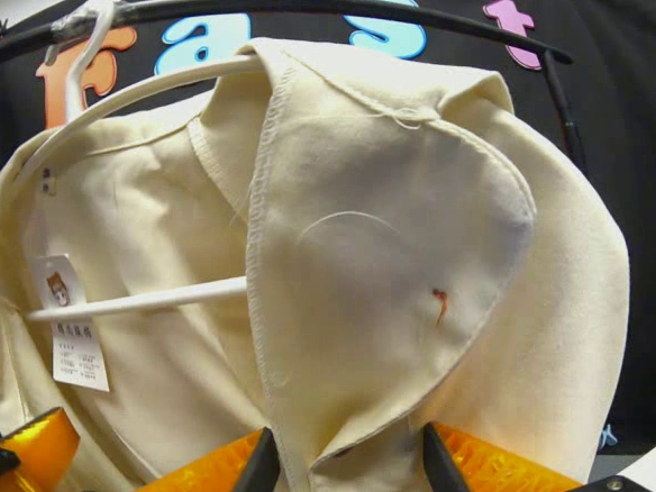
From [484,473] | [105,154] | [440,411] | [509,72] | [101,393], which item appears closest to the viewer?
[484,473]

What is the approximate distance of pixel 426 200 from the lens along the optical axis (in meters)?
0.090

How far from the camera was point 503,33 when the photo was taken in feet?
0.822

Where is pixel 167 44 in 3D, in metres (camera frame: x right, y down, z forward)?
(-0.383, -0.548, 0.654)

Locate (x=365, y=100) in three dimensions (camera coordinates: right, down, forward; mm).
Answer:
(9, -42, 84)

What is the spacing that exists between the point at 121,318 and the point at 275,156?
140 millimetres

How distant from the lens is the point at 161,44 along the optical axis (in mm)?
652

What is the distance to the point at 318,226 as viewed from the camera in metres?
0.095

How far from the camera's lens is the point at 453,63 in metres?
0.734

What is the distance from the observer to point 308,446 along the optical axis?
0.369 ft

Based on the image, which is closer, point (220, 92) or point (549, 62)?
point (220, 92)

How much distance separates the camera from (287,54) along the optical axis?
9.6 cm

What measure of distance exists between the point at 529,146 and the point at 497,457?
0.361ft

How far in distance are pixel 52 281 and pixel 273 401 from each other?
0.170 m

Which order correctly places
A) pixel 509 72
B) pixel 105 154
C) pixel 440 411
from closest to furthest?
1. pixel 440 411
2. pixel 105 154
3. pixel 509 72

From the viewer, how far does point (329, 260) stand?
97 millimetres

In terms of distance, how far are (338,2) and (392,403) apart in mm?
265

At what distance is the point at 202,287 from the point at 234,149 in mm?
63

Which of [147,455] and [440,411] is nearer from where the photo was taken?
[440,411]

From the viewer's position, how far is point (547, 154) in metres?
0.086

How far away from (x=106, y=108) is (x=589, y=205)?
0.195 m

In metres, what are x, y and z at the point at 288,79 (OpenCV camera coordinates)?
(-0.012, -0.054, 0.092)

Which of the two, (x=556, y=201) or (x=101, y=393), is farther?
(x=101, y=393)
